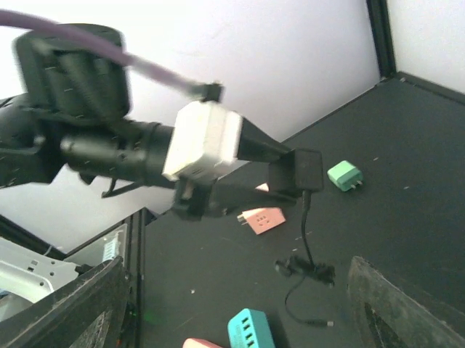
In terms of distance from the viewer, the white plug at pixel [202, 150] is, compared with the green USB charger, closer.
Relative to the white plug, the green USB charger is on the right in the image.
